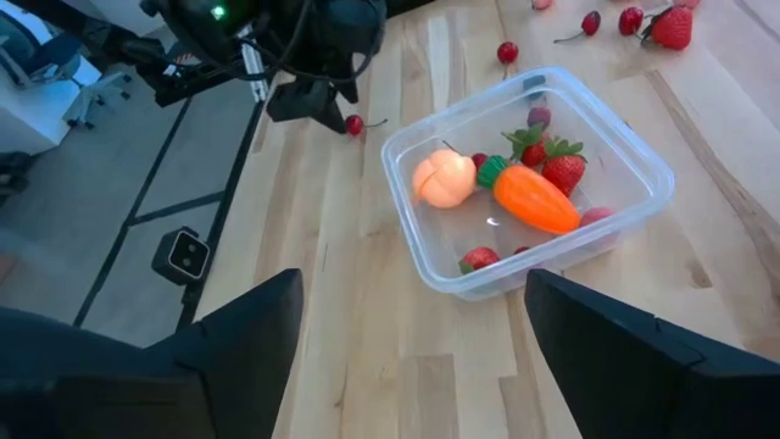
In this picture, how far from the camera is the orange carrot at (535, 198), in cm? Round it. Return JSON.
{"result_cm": 30}
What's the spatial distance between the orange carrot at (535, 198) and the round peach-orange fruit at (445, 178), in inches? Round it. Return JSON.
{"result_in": 3}
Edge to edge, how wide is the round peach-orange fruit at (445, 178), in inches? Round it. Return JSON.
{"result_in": 2}
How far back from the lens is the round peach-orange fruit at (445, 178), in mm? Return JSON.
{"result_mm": 336}
